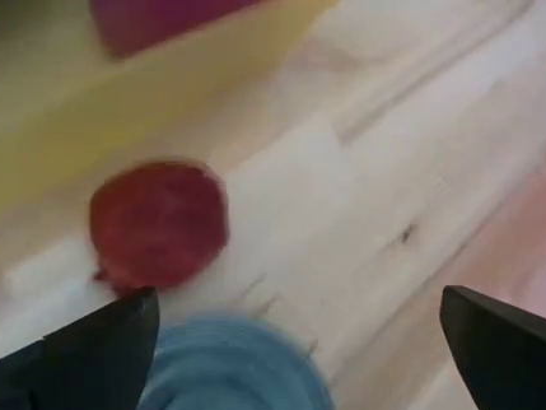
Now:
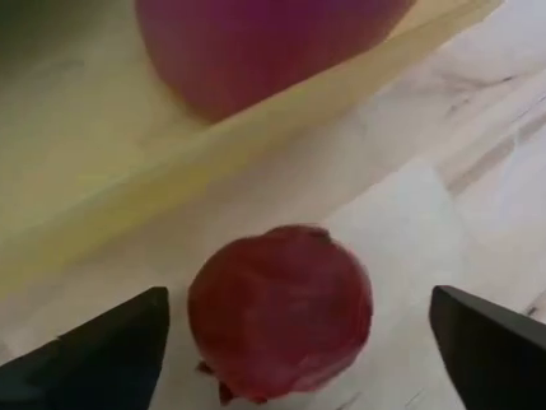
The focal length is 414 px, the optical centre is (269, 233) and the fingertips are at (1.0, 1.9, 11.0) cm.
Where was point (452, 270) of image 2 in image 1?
[341, 202]
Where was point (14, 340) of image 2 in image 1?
out of view
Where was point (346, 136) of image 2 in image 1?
[268, 98]
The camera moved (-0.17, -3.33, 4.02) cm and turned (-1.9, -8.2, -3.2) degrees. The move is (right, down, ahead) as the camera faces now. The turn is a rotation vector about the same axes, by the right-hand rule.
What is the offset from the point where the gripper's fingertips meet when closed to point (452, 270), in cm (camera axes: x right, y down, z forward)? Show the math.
In image 1: (341, 202)
Lens distortion: small
Without the rotation = (341, 202) rotated by (1.9, 8.2, 3.2) degrees = (406, 193)
Disparity in y = 193 - 270 = -77 px
Pixels from centre = 193 - 233 = -40 px
Depth = (focal length * move down - pixels from centre * move ahead) / disparity = (414 * (-3.33) - (-40) * 4.02) / (-77) = (-1378.62 - (-160.8)) / (-77) = -1217.82 / (-77) = 15.8 cm
Right of the camera = (x - centre x) * depth / focal length = (452 - 269) * 15.8 / 414 = 7.0 cm
Down from the camera = (y - centre y) * depth / focal length = (270 - 233) * 15.8 / 414 = 1.4 cm
From the fingertips = (right, down, depth) - fingertips = (7.0, 1.4, 15.8) - (1.0, 1.9, 11.0) = (6.0, -0.5, 4.8) cm
Would closing now pinch that exact spot? no
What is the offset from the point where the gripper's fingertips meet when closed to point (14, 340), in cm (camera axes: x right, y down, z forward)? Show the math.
In image 1: out of view, so can't triangulate
Estimated depth ≈ 11.7 cm
Right of the camera = (x - centre x) * depth / focal length = (14 - 269) * 11.7 / 414 = -7.2 cm
Down from the camera = (y - centre y) * depth / focal length = (340 - 233) * 11.7 / 414 = 3.0 cm
From the fingertips = (right, down, depth) - fingertips = (-7.2, 3.0, 11.7) - (1.0, 1.9, 11.0) = (-8.2, 1.1, 0.7) cm
Would closing now pinch that exact spot? no
